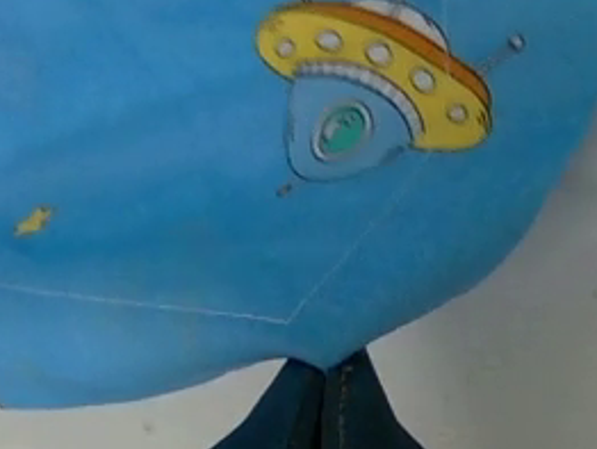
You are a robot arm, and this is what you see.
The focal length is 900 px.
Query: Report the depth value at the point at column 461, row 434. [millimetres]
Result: 208
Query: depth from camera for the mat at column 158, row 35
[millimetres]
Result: 199
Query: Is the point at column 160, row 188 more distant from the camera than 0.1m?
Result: yes
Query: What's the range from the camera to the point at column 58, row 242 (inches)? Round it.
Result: 9
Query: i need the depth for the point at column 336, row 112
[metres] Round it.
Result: 0.19
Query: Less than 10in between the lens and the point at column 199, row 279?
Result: yes
